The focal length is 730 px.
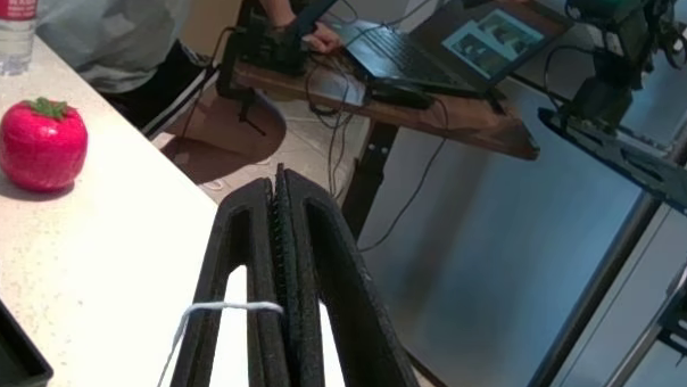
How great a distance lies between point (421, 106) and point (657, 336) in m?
0.49

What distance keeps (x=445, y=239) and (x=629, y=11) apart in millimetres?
820

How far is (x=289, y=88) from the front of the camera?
3.873 ft

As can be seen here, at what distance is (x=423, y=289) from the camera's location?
6.023ft

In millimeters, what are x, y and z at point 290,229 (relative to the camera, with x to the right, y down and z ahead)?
(-8, 5, 109)

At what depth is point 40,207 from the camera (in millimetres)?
567

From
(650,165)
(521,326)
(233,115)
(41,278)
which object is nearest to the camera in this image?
(41,278)

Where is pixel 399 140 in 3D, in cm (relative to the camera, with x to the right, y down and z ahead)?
(12.9, -13.0, 186.1)

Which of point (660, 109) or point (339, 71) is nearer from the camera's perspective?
point (339, 71)

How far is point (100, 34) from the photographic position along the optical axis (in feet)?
3.96

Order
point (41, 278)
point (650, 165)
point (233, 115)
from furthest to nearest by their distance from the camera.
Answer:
point (233, 115)
point (650, 165)
point (41, 278)

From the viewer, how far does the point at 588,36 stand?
132.0cm

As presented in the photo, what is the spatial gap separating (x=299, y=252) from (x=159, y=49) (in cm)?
131.3

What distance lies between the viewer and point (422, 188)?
1818 mm

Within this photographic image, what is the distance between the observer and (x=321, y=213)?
0.12m

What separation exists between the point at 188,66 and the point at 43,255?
1.01 metres

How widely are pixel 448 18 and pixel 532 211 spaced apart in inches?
17.09

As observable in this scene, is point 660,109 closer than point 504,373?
Yes

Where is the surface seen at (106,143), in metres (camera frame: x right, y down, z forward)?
(-0.233, -0.050, 0.699)

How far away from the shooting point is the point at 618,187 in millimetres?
1486

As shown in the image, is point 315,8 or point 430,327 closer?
point 315,8

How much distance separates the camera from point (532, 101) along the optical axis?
1.44 metres

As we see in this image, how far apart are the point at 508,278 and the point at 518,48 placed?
52.2 centimetres
